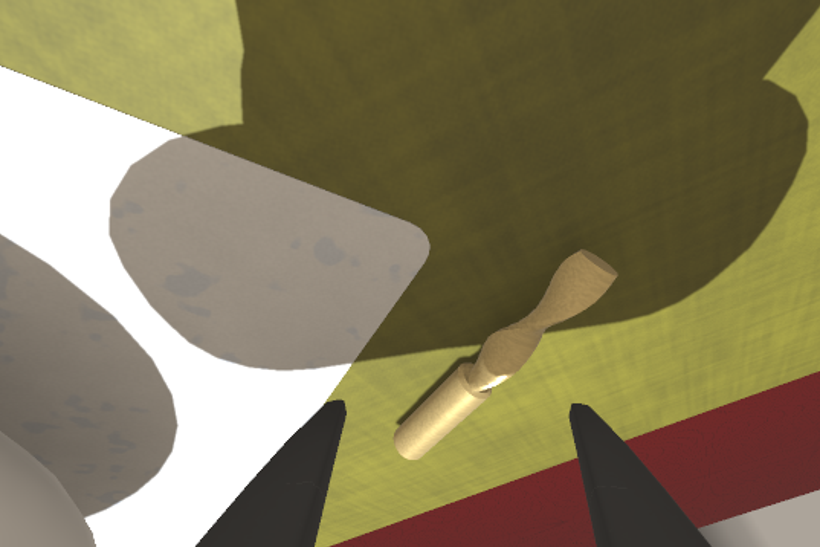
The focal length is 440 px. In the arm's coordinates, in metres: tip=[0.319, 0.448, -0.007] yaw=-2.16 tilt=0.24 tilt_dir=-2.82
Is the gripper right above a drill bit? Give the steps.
Drill bit: pixel (503, 353)
Going straight down, the gripper lands at: (441, 325)
Error right in the image ≈ 0.015 m
Error up in the image ≈ -0.006 m
Image right, in the arm's axes = (cos(yaw), sin(yaw)) = (cos(-2.16), sin(-2.16)) = (-0.556, -0.831)
Image up, in the arm's axes = (-sin(yaw), cos(yaw)) = (0.831, -0.556)
Move = error right × image right + error up × image up = 0.015 × (-0.556, -0.831) + (-0.006) × (0.831, -0.556) = (-0.013, -0.009) m
New position = tip + move = (0.319, 0.448) + (-0.013, -0.009) = (0.306, 0.439) m
Distance to move = √((-0.013)² + (-0.009)²) = 0.016 m
Lined up (within 0.02 m)? 0.016 < 0.02, so yes
